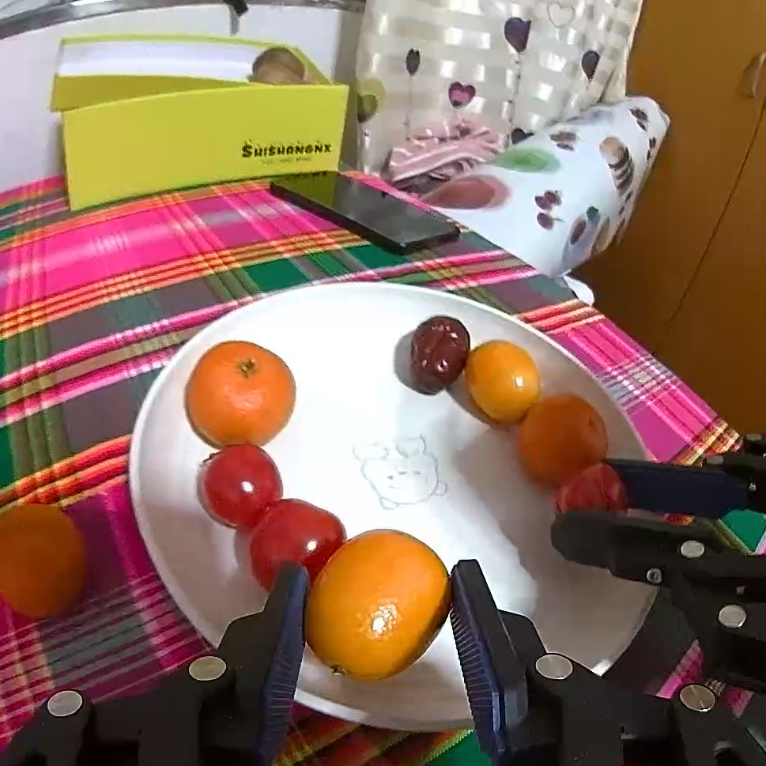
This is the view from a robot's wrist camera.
If this were one lens of a stereo pair, which would show the larger disparity between left and right images: the dark brown fruit near (x=442, y=340) or the orange near (x=376, y=608)? Answer: The orange.
To push the yellow box near (x=148, y=119) off the nearer of the photo's left and right edges, which side of it do I poke, right or left? Answer: Right.
